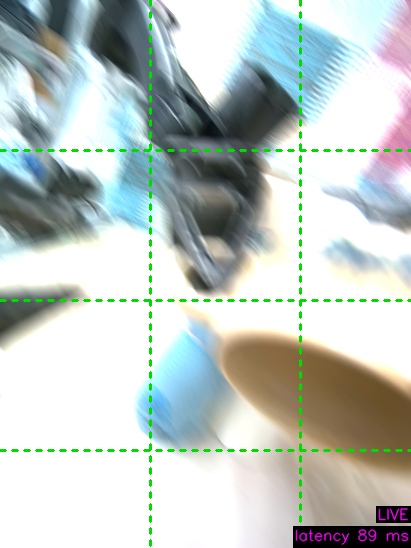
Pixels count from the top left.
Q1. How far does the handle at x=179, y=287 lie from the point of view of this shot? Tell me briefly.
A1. Roughly 13.4 centimeters.

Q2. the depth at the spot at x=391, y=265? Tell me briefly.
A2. Depth: 7.9 centimeters.

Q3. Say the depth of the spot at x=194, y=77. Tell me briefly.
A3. Depth: 65.8 centimeters.

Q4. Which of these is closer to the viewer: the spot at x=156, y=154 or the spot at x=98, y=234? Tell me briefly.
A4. The spot at x=98, y=234 sits closer.

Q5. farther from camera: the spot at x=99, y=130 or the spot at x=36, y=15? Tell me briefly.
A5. It would be the spot at x=36, y=15.

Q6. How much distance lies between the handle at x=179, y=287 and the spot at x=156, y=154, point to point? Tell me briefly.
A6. The distance is about 75.5 centimeters.

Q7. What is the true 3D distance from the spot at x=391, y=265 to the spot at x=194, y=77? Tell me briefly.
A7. Somewhere around 83.5 centimeters.

